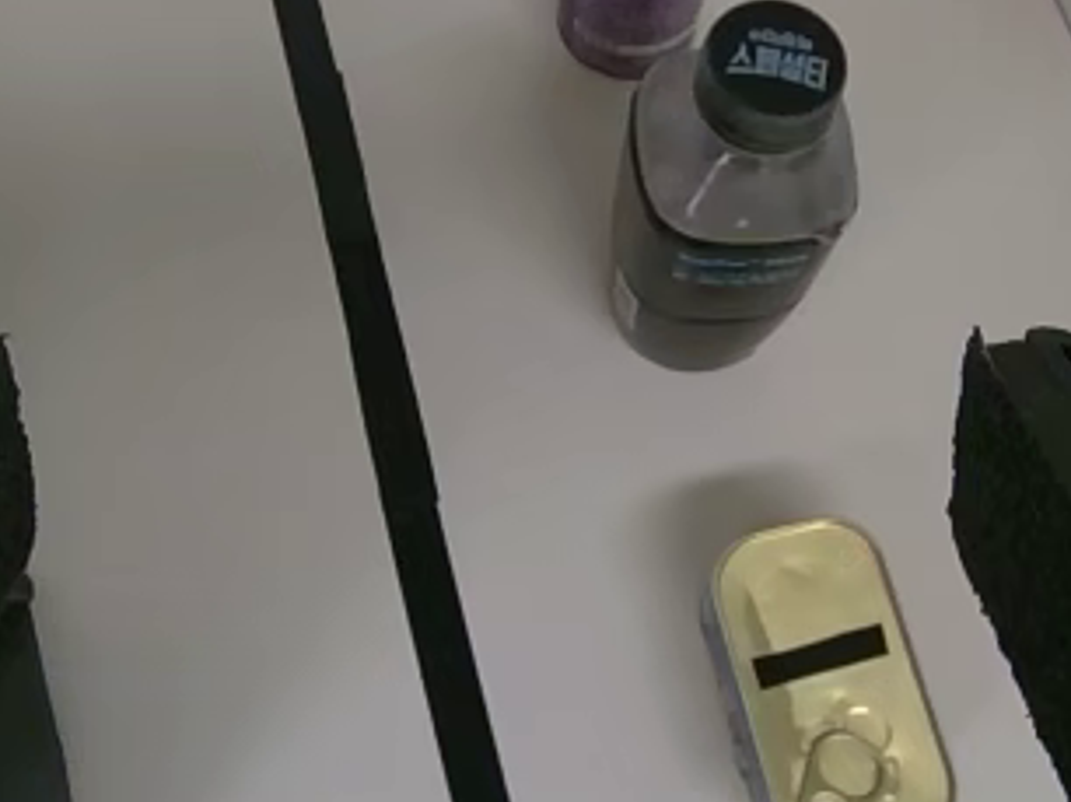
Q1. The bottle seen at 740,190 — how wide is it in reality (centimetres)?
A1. 6.8 cm

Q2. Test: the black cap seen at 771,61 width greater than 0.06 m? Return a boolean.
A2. false

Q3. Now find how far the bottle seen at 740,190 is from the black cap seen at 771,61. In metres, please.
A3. 0.040 m

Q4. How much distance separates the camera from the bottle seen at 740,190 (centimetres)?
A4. 39.0 cm

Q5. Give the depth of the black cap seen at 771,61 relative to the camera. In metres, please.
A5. 0.368 m

